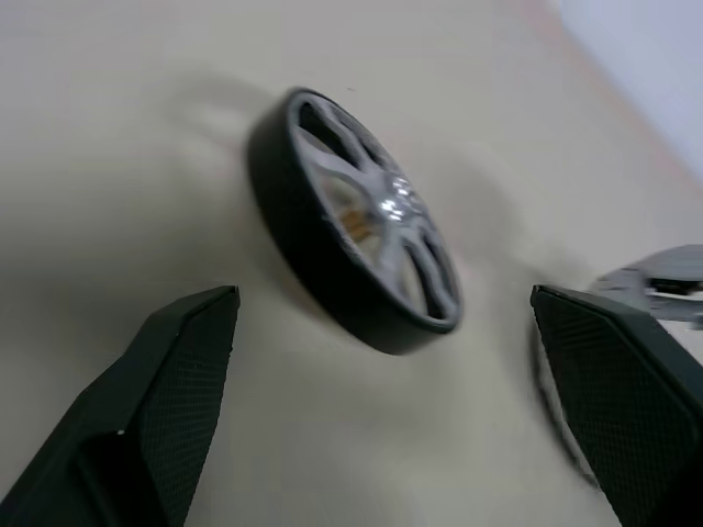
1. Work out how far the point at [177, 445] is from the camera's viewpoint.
0.067 meters
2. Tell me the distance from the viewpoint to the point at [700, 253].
0.174 meters
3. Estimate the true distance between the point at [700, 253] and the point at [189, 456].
0.201 meters
